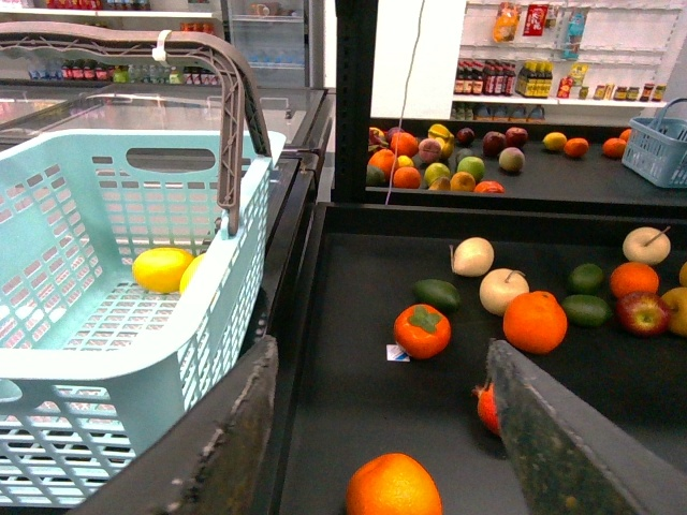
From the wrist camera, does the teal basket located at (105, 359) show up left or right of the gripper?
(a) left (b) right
a
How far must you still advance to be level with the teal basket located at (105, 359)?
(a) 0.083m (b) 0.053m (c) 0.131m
b
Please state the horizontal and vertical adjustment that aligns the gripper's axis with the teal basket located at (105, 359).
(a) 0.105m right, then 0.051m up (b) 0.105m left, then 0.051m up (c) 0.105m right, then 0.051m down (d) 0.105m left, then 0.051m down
d
